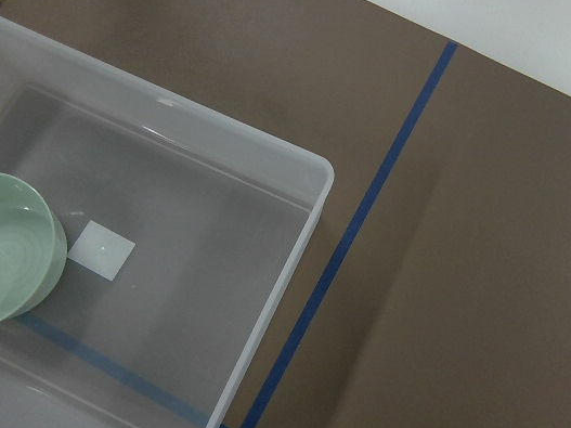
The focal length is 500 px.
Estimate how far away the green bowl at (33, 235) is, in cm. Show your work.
Real size ≈ 9.0 cm
Edges: (33, 189), (33, 307)
Size in the image = 307 - 189 = 118 px
Depth = focal length * real size / size in the image = 500 * 9.0 / 118 = 38.1 cm
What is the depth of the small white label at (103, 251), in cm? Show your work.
Real size ≈ 4.4 cm
Edges: (78, 237), (123, 262)
Size in the image = sqrt((123 - 78)^2 + (262 - 237)^2) = 51 px
Depth = focal length * real size / size in the image = 500 * 4.4 / 51 = 43.1 cm
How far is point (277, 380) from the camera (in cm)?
39.3
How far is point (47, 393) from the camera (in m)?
0.380
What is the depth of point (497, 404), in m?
0.396
